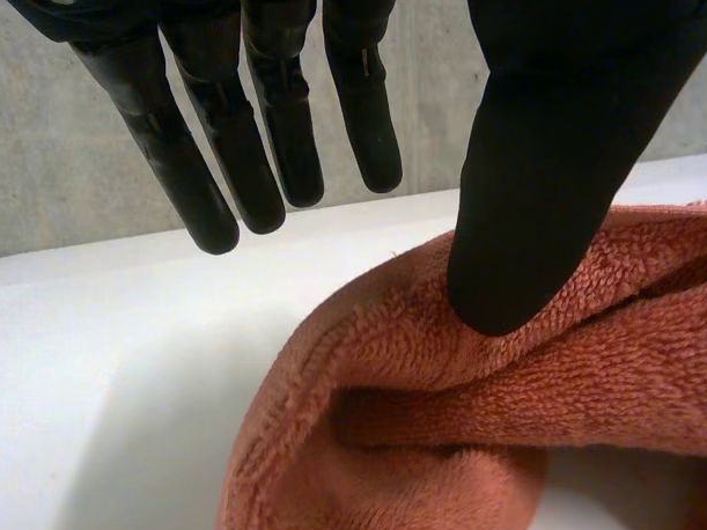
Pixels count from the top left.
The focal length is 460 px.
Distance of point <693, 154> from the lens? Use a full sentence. Point <693, 154> sits 30.7 inches from the camera.
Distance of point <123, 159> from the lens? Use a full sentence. Point <123, 159> sits 21.4 inches from the camera.
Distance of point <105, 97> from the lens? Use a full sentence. Point <105, 97> sits 20.5 inches from the camera.
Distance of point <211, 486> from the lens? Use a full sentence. Point <211, 486> sits 6.1 inches from the camera.
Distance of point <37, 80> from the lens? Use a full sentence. Point <37, 80> sits 19.6 inches from the camera.
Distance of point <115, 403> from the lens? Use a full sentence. Point <115, 403> sits 8.3 inches from the camera.
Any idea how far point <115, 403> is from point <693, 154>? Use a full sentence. The real-world distance between point <115, 403> and point <693, 154> is approximately 36.8 inches.
